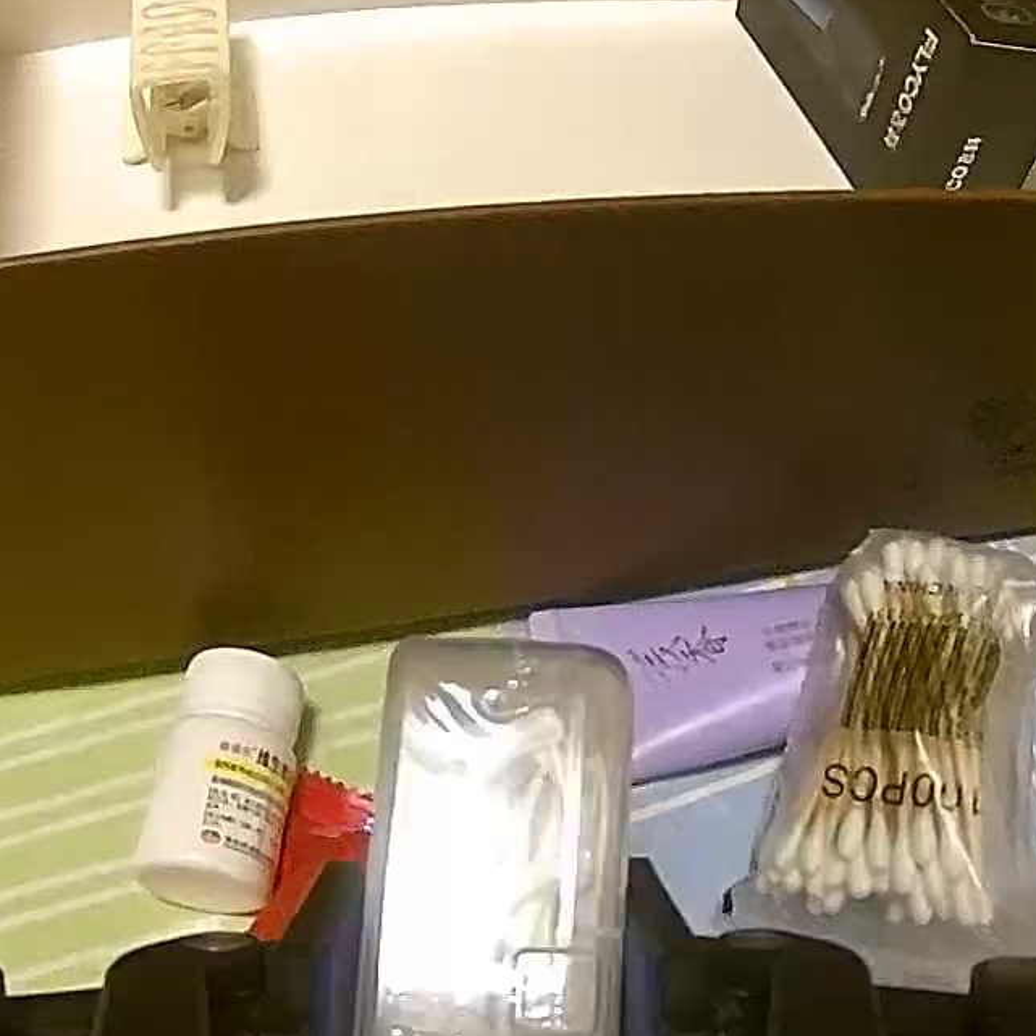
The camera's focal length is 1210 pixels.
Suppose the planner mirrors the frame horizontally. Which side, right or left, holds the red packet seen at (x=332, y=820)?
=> right
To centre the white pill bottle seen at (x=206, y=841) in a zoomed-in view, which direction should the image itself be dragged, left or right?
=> right
